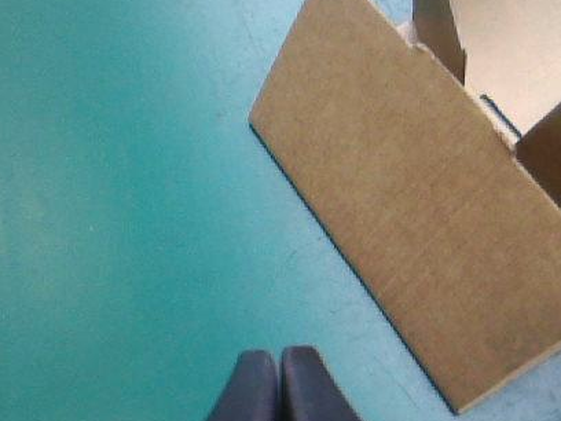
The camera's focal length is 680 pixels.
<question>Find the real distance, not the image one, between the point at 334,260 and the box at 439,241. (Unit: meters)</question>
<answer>0.063 meters.</answer>
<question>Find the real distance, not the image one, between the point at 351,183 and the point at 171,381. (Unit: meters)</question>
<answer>0.123 meters.</answer>
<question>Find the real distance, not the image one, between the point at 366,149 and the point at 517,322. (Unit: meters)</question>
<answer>0.094 meters.</answer>
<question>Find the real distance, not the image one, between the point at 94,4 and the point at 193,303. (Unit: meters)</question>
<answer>0.196 meters.</answer>
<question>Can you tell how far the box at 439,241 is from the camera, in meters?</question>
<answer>0.273 meters.</answer>
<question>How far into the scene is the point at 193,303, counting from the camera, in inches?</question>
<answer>12.8 inches.</answer>
